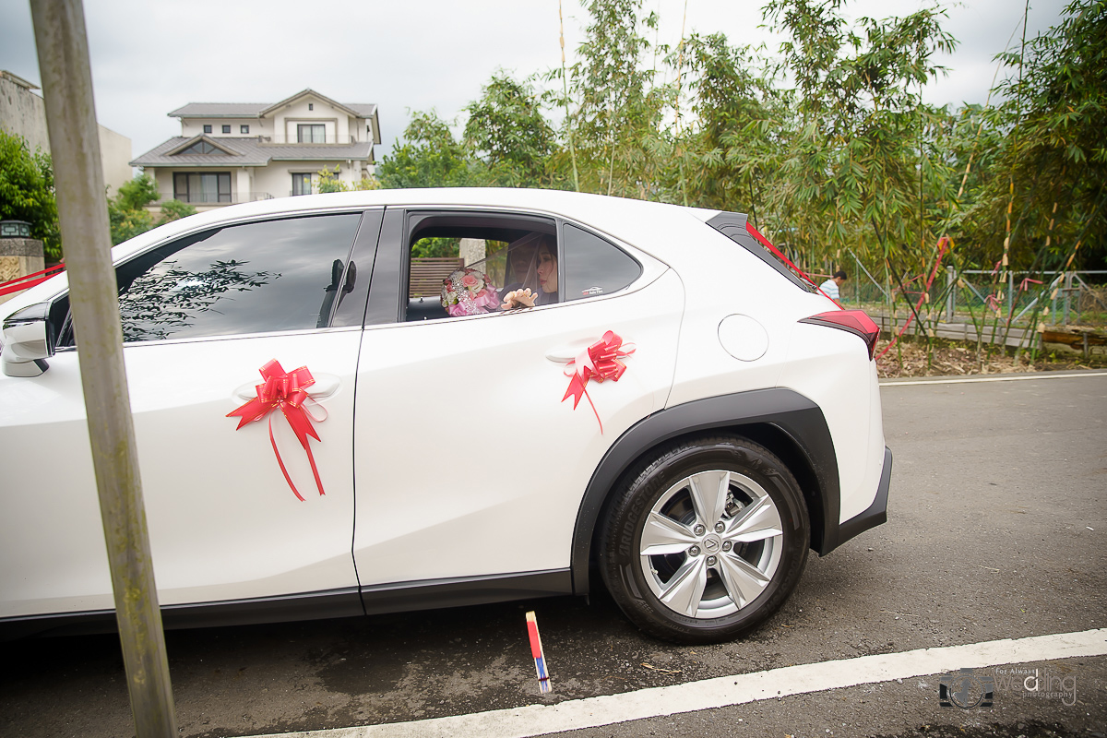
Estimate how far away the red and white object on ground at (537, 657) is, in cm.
221.1
